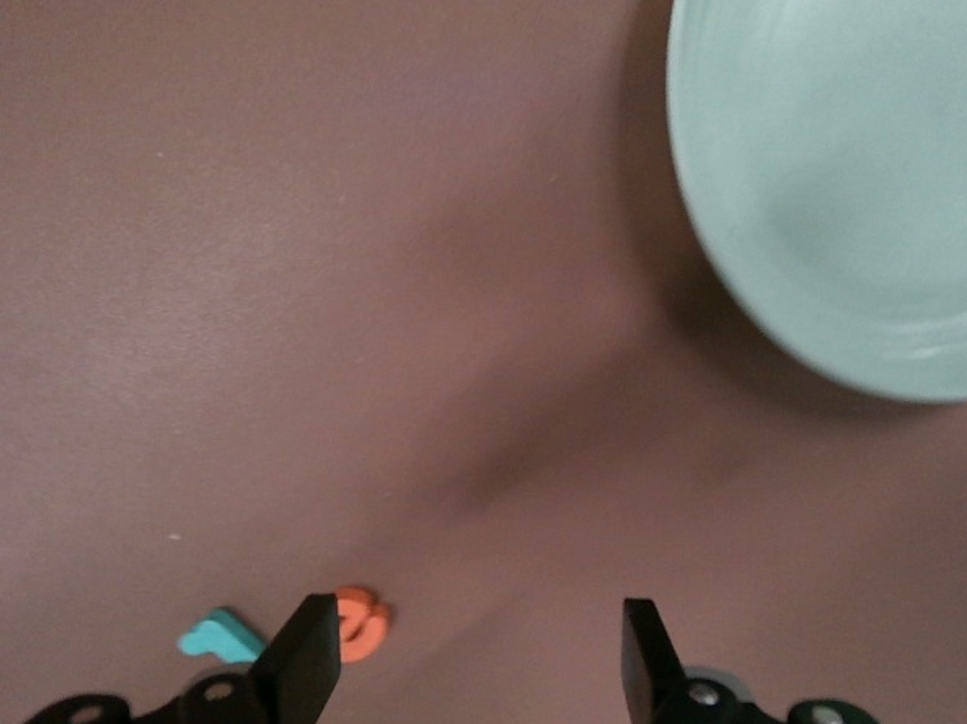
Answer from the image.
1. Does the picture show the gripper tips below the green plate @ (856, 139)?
yes
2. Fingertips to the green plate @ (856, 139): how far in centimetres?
18.8
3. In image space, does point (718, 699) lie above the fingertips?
no
